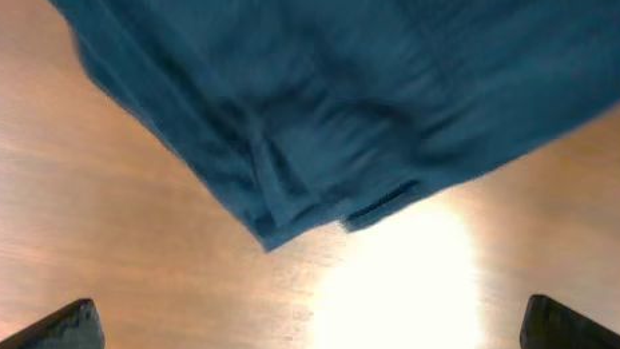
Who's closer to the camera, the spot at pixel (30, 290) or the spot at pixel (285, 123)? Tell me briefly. The nearer one is the spot at pixel (285, 123).
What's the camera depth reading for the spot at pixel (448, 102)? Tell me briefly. The camera is 23.7 centimetres from the spot at pixel (448, 102).
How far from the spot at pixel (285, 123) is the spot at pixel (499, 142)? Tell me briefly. 12.2 centimetres or so.
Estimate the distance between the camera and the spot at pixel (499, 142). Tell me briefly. Its depth is about 24.5 centimetres.
